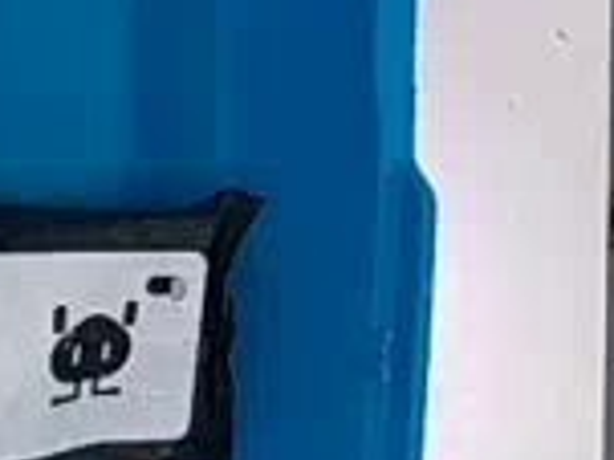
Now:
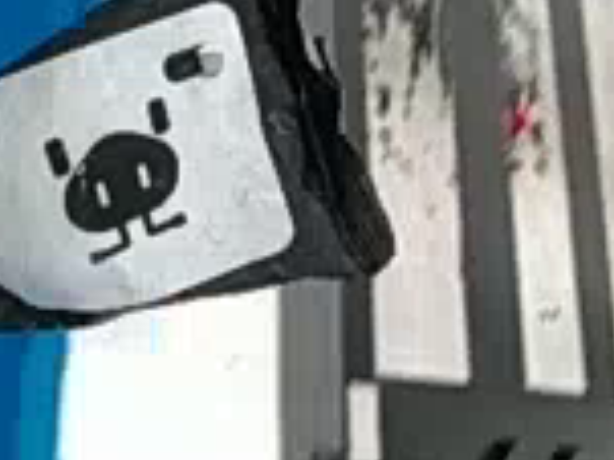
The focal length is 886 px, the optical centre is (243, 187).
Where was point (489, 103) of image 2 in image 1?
out of view
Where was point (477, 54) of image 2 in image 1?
out of view
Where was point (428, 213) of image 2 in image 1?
out of view
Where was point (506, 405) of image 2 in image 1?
out of view
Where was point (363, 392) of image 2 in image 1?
out of view
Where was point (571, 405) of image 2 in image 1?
out of view
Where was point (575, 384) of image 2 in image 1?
out of view
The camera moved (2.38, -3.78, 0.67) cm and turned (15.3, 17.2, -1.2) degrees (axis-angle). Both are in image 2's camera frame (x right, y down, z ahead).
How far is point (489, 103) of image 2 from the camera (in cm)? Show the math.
Same point in image 1: out of view, so can't triangulate
Depth ≈ 252.9 cm
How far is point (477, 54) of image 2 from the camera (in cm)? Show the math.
Same point in image 1: out of view, so can't triangulate
Depth ≈ 252.7 cm
